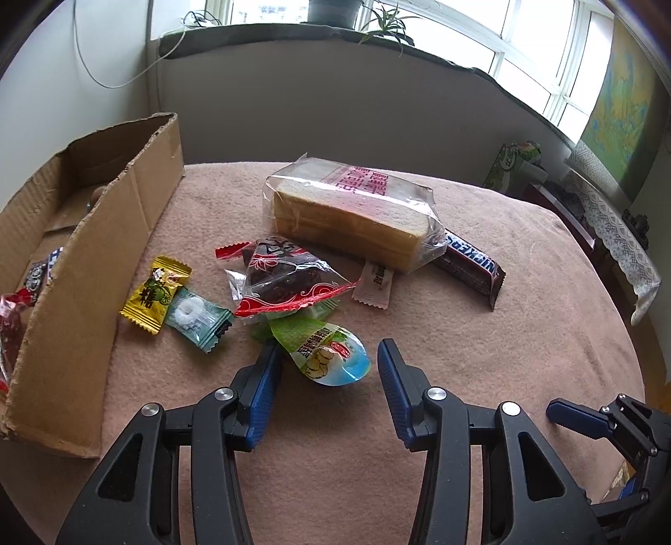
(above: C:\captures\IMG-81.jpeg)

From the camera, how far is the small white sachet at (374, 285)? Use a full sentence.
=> The distance between the camera and the small white sachet at (374, 285) comes out to 15.9 centimetres.
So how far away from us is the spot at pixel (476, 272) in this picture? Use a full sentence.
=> The spot at pixel (476, 272) appears at a camera distance of 16.7 centimetres.
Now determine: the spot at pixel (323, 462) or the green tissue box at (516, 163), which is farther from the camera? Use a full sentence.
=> Between the spot at pixel (323, 462) and the green tissue box at (516, 163), the more distant from the lens is the green tissue box at (516, 163).
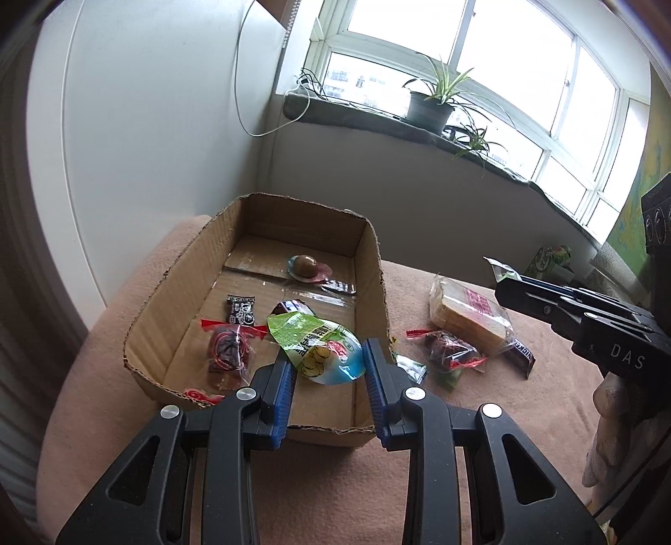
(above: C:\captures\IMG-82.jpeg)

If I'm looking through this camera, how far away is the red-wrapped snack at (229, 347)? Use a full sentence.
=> The estimated depth of the red-wrapped snack at (229, 347) from the camera is 16.3 centimetres.
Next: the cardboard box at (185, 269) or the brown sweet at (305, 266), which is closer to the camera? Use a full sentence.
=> Depth-wise, of the cardboard box at (185, 269) and the brown sweet at (305, 266), the nearer is the cardboard box.
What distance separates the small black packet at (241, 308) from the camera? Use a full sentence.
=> The small black packet at (241, 308) is at a depth of 22.8 centimetres.
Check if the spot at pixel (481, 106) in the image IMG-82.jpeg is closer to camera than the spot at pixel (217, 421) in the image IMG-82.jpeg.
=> No
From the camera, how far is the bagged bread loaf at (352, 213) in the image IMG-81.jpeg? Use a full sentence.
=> The camera depth at the bagged bread loaf at (352, 213) in the image IMG-81.jpeg is 14.7 centimetres.
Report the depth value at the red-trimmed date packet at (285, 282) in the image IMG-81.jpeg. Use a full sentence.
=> The camera is separated from the red-trimmed date packet at (285, 282) in the image IMG-81.jpeg by 10.9 centimetres.
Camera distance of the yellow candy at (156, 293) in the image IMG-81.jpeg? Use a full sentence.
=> From the lens, the yellow candy at (156, 293) in the image IMG-81.jpeg is about 12.1 centimetres away.
